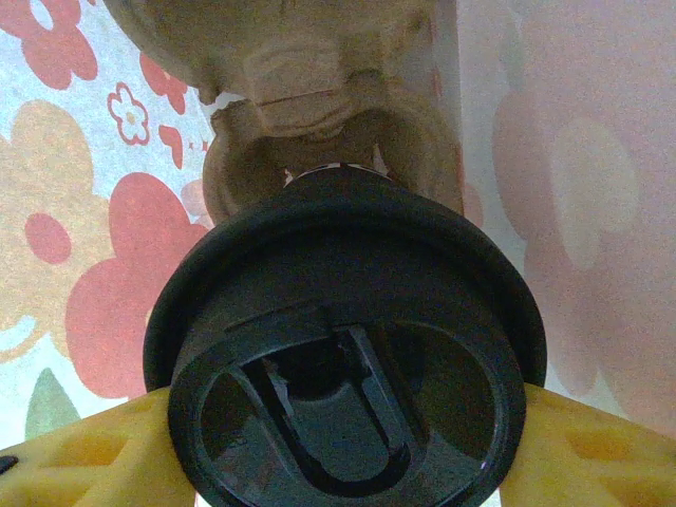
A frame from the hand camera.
Input: Range to the takeout coffee located at [338, 370]? Measure in m. Digits only.
Output: 0.073
Input: Give me the range from the camera to the surface at [164, 436]. Measure in m. Digits only.
Output: 0.078
Input: Camera distance of the surface at [307, 338]? Measure in m. Digits only.
Output: 0.065
Input: Say the depth of the surface at [257, 383]. Measure in m. Digits only.
Output: 0.072
Input: So how far away from us is the surface at [368, 485] in this picture? Measure in m. Digits only.
Output: 0.083
Input: Depth estimate for the surface at [342, 293], please. Measure in m. Digits only.
Output: 0.066
Input: How far away from the viewer does the surface at [438, 432] sit? Measure in m. Digits only.
Output: 0.079
Input: I'd like to know the distance between the surface at [164, 436] and the takeout coffee located at [338, 370]. Measure in m. Digits only.
Output: 0.037
